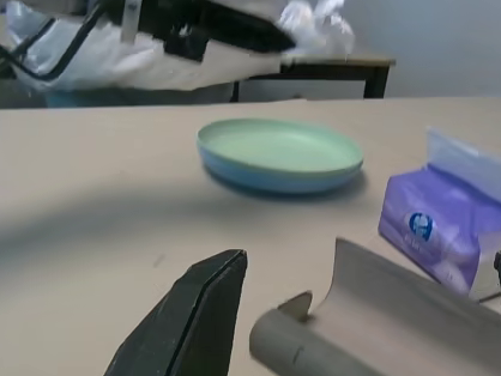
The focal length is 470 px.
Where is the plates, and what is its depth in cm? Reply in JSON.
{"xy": [281, 156], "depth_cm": 54.9}
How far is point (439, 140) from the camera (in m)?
0.40
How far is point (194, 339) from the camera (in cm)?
8.8
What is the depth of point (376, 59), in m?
1.56
